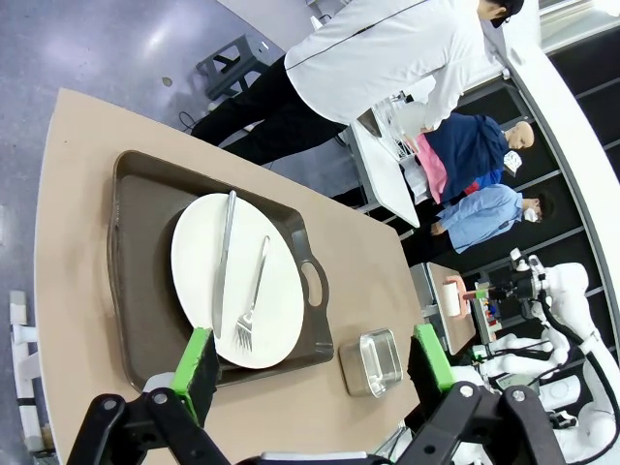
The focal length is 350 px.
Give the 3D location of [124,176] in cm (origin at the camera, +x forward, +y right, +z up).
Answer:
(39.3, -23.0, 7.6)

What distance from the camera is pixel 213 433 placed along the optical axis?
36.6 centimetres

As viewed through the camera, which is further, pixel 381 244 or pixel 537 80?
pixel 537 80

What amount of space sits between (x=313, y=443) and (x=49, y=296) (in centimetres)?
43.5

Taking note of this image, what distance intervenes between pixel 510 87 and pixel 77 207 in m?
5.26

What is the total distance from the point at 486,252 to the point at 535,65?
2707mm

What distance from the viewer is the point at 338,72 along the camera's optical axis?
3.432 ft

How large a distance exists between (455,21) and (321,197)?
0.70 m

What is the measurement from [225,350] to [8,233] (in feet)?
3.21

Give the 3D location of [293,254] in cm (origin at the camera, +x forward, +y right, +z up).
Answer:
(64.4, -3.0, -3.0)

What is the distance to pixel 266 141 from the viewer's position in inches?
49.47

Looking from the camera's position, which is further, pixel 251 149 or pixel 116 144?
pixel 251 149

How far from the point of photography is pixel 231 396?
41.1 cm

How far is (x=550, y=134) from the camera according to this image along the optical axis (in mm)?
3632

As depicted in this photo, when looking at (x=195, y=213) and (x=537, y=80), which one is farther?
(x=537, y=80)

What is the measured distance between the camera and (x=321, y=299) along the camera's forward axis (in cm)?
67.7

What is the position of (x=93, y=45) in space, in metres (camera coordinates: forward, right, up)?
(1.349, -1.091, 0.974)

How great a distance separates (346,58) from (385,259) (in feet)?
2.12

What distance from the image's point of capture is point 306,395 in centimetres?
53.1

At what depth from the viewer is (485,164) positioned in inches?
75.56

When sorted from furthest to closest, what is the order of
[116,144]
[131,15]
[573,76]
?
[573,76] → [131,15] → [116,144]

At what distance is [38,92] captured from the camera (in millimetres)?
1043

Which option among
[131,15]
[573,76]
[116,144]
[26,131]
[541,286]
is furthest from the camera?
[573,76]
